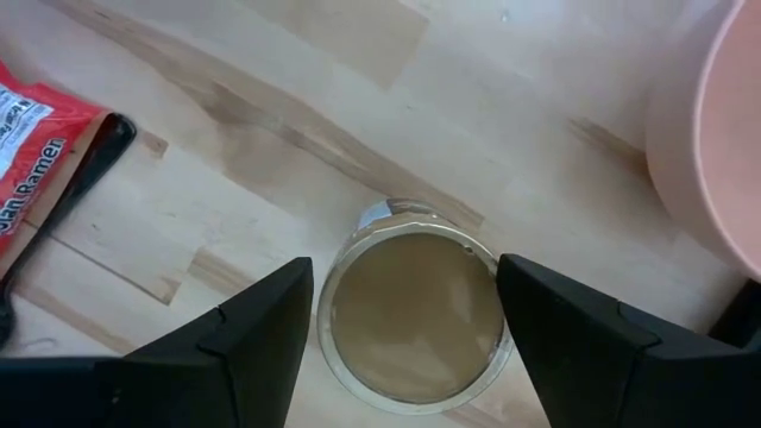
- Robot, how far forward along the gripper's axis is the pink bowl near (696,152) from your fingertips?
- Around 4.1 centimetres forward.
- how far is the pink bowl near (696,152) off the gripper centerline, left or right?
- Approximately 10.4 centimetres right.
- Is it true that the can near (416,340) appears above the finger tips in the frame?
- No.
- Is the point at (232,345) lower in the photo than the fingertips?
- Yes.
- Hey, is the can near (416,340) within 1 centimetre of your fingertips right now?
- No.
